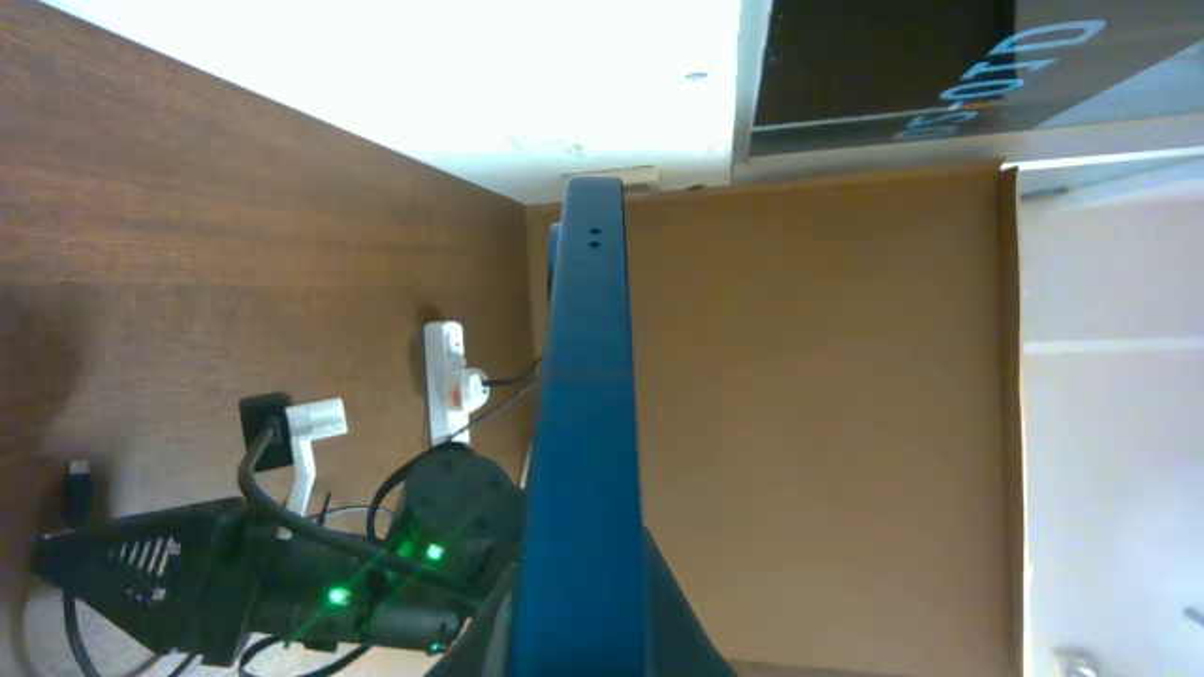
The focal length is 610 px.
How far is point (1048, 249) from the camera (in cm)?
215.2
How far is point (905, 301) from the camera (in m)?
0.972
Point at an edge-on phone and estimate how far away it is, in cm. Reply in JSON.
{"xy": [589, 433], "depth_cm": 8.4}
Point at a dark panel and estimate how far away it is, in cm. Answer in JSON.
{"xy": [903, 78], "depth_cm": 69.7}
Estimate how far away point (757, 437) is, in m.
1.034
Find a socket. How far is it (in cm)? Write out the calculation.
Pixel: (444, 384)
Opposite edges: (425, 384), (487, 380)
Size in the image = sqrt((487 - 425)**2 + (384 - 380)**2) = 62 px
Physical size ~ 7.2 cm
Distance = focal length * physical size / size in the image = 610 * 7.2 / 62 = 70.8 cm
